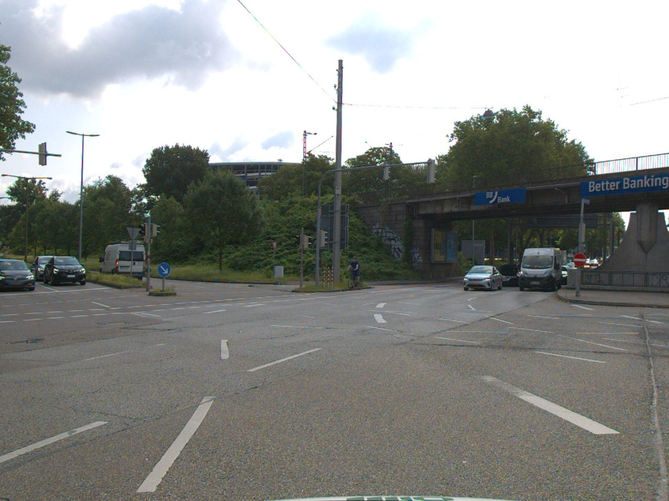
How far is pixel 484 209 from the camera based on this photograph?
4862 centimetres

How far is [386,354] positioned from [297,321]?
9564 mm

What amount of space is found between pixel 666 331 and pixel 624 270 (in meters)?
22.7

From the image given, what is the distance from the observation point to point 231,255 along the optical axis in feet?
222

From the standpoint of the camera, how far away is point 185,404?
323 inches

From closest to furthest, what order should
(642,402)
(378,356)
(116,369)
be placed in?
(642,402) → (116,369) → (378,356)

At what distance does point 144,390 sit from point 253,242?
162ft

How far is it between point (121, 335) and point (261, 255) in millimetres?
43956

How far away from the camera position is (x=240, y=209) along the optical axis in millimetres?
57151

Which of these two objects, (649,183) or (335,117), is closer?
(649,183)

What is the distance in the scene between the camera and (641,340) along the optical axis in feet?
50.8

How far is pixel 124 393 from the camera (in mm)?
9243

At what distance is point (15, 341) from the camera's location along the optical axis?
1776cm

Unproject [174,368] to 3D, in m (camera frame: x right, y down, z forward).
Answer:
(-2.77, 1.94, 11.80)

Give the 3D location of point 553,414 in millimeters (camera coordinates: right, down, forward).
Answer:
(2308, 1646, 7022)

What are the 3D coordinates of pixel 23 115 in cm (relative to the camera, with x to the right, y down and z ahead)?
(-1615, -670, 3582)

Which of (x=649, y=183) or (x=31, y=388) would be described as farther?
(x=649, y=183)

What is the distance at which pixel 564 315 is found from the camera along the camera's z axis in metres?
24.7

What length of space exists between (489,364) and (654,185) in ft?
99.6

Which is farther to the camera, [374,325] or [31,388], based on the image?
[374,325]

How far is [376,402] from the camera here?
26.5 feet

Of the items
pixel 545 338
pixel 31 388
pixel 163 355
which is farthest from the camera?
pixel 545 338

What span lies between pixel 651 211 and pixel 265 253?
3301 centimetres
